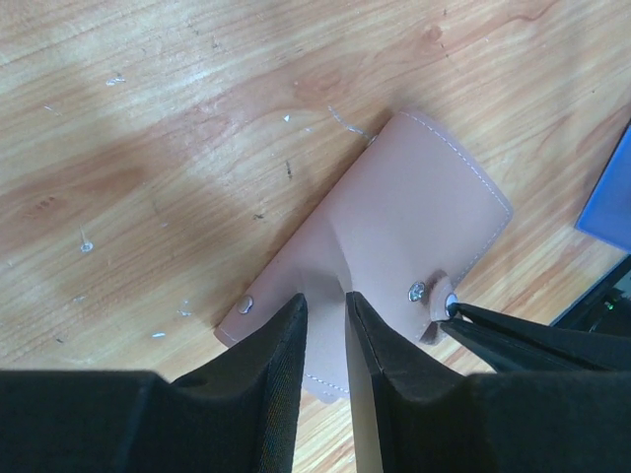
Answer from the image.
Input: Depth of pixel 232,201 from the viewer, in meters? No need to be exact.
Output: 0.14
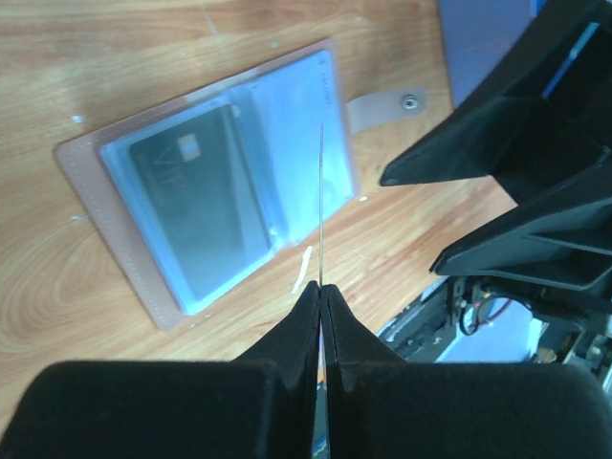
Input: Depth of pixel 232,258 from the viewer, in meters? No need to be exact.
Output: 0.22
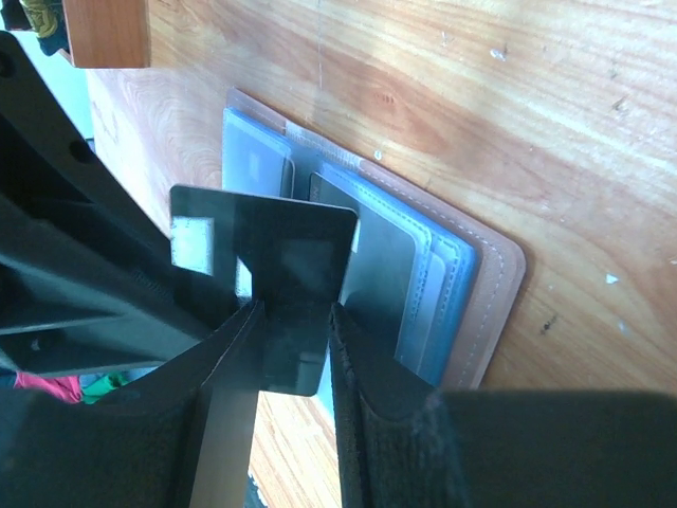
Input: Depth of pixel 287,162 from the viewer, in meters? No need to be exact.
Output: 0.16
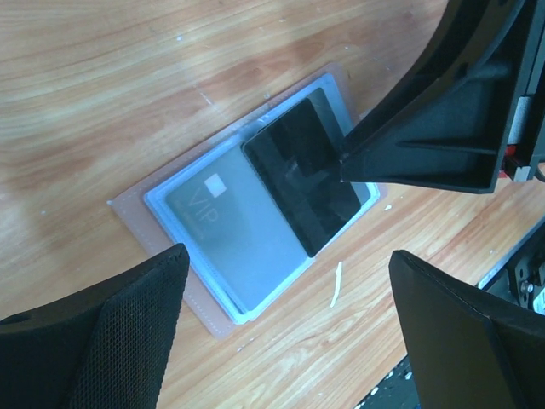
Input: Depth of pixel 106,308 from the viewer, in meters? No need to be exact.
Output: 0.09
